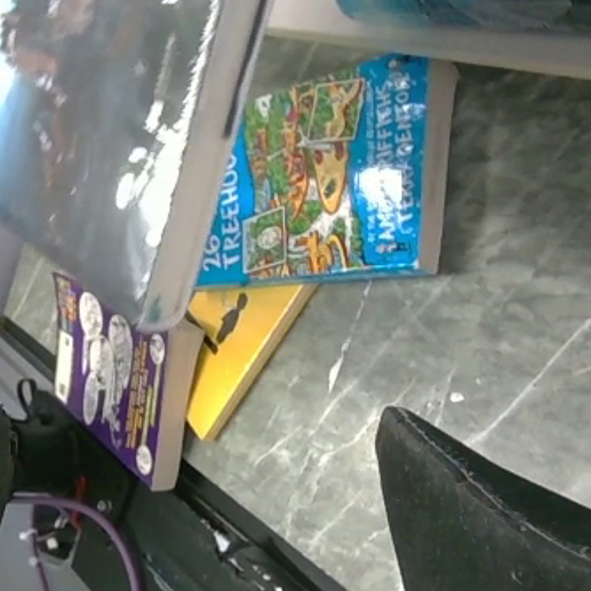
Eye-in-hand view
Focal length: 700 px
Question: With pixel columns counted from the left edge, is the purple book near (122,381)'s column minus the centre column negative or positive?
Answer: negative

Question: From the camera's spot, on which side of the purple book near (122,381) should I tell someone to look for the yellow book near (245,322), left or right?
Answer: right

